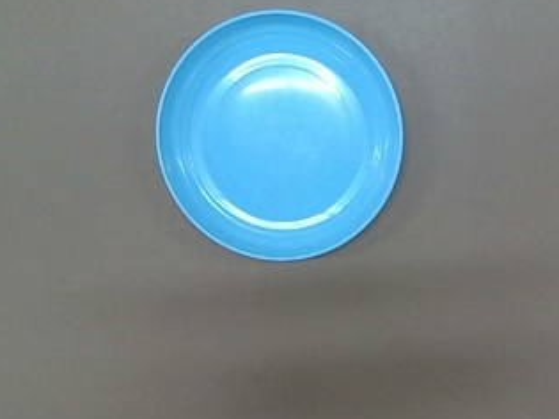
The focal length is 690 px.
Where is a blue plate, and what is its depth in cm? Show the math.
Position in the image: (277, 109)
Edge pixels: (279, 11), (279, 260)
Span in the image = 260 - 11 = 249 px
Actual span ≈ 19.8 cm
Depth = focal length × actual span / span in the image = 690 × 19.8 / 249 = 54.9 cm
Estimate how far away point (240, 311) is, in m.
0.605
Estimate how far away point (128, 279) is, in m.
0.600
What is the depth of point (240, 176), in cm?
57.4
